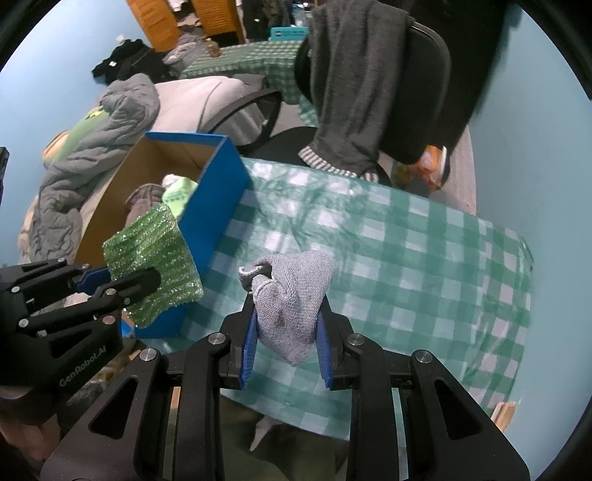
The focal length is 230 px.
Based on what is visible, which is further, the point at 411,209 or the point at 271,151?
the point at 271,151

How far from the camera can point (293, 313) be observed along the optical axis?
9.5 centimetres

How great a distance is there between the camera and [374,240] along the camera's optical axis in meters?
0.317

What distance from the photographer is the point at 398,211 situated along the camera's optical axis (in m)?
0.325

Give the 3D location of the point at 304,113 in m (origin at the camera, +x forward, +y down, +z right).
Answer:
(1.381, -0.858, 0.120)

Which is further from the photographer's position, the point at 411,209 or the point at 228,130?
the point at 228,130

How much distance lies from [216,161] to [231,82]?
108.6 cm

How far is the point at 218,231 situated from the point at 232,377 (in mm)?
310

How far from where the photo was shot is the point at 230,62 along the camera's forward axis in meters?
1.250

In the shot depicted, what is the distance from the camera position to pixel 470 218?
295 millimetres

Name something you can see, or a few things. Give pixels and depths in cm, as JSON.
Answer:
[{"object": "scrub cloth", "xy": [155, 259], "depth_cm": 14.2}, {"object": "grey knit cloth", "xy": [292, 299], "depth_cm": 9.4}, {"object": "black office chair", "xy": [418, 74], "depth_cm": 32.6}]

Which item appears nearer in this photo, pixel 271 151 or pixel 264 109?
pixel 271 151

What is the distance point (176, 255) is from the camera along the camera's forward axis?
0.154 m

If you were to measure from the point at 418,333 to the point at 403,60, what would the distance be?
1.751ft

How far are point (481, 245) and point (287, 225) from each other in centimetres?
32.9

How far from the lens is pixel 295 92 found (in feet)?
4.394

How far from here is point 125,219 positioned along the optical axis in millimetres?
382

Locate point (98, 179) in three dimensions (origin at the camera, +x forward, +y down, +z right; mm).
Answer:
(913, -336, -1041)
